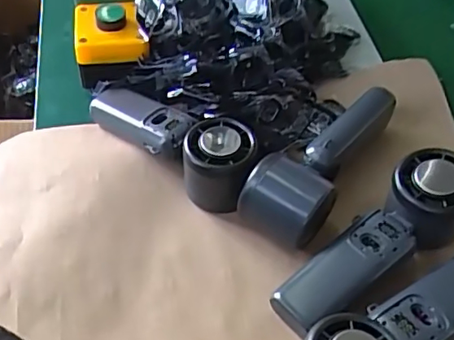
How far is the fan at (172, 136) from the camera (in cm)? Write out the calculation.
Endpoints: (90, 105), (249, 174)
Actual size: about 14.3 cm
Apparent size = sqrt((249 - 90)^2 + (174 - 105)^2) = 173 px
Focal length: about 560 px
Depth = focal length * actual size / apparent size = 560 * 14.3 / 173 = 46.3 cm
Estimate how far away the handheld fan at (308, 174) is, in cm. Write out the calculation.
Endpoints: (380, 87), (278, 245)
Actual size: about 14.8 cm
Apparent size = sqrt((380 - 278)^2 + (245 - 87)^2) = 188 px
Depth = focal length * actual size / apparent size = 560 * 14.8 / 188 = 44.1 cm
